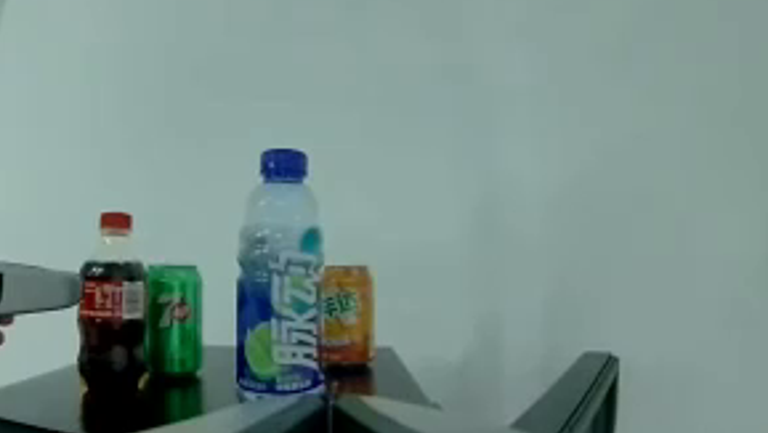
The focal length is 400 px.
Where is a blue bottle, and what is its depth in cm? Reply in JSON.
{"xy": [280, 285], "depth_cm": 29.0}
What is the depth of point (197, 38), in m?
0.694
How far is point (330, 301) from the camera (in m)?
0.431
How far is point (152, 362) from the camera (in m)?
0.362
